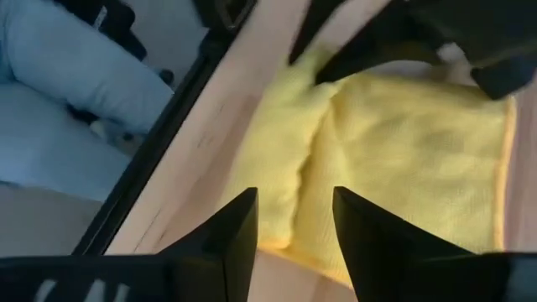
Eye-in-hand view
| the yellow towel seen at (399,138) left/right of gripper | right |
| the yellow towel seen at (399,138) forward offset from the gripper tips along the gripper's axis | 7.1 centimetres |
